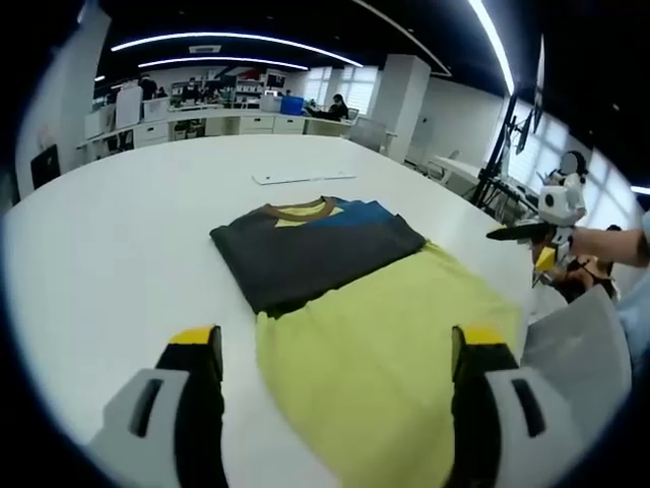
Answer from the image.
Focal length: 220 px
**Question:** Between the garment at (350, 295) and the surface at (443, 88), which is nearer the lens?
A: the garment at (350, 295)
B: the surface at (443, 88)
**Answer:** A

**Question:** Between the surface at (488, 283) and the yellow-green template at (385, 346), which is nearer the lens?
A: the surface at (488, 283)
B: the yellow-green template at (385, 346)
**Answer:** B

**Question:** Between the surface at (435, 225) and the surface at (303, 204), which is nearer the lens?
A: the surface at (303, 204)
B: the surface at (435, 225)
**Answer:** A

